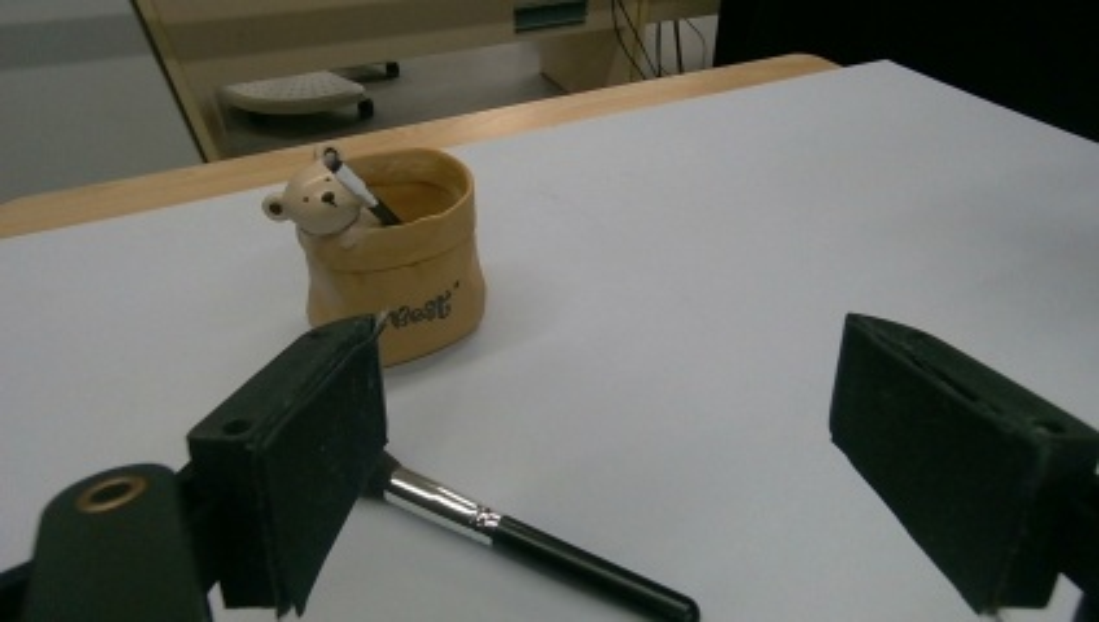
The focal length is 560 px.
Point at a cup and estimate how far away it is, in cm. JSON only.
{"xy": [392, 255], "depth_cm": 22.2}
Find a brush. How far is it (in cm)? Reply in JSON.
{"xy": [519, 537], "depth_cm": 19.6}
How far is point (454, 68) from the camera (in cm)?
214.4
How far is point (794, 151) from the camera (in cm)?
43.7
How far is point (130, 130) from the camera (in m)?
1.181
